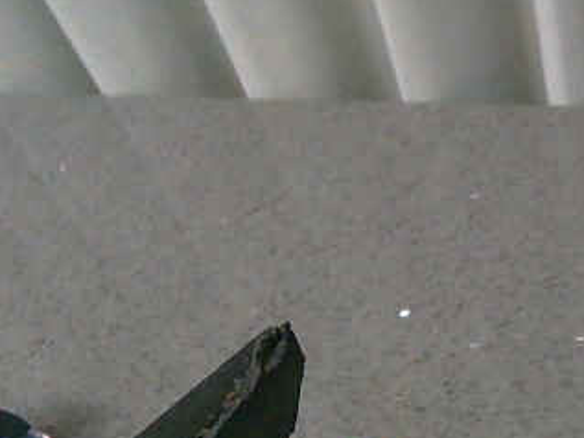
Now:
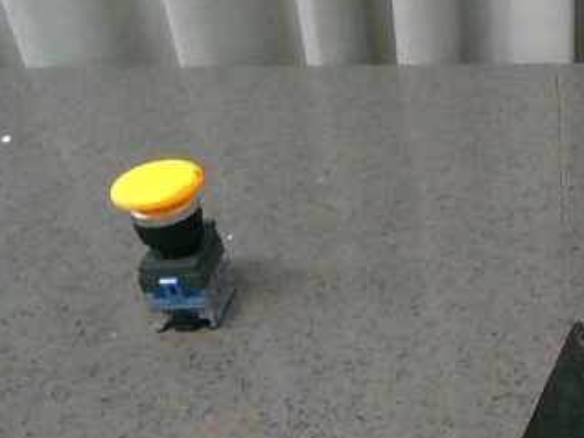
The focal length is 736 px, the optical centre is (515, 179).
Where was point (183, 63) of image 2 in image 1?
[406, 99]
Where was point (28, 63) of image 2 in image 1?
[247, 97]
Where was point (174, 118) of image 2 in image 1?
[396, 201]
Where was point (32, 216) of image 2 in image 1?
hidden
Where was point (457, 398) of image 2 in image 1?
out of view
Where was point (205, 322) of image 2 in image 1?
out of view
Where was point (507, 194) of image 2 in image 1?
out of view
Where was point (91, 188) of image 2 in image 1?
[304, 323]
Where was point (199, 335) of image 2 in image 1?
out of view
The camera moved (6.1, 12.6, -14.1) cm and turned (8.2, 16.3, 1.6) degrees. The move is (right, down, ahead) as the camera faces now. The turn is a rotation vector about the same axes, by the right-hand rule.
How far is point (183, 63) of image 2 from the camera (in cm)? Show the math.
Match in image 1: (406, 99)
Lens distortion: small
Corrected for the turn = (406, 99) rotated by (-8.2, -16.3, -1.6) degrees = (176, 209)
Disparity in y = 209 - 63 = 146 px
Pixels from centre = 209 - 179 = 30 px
Depth = (focal length × move down - pixels from centre × move ahead) / disparity = (736 × 12.6 - 30 × (-14.1)) / 146 = (9273.6 - (-423)) / 146 = 9696.6 / 146 = 66.4 cm
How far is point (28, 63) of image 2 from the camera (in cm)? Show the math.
Match in image 1: (247, 97)
Lens distortion: too large to triangulate
Depth by eye ≈ 65.6 cm
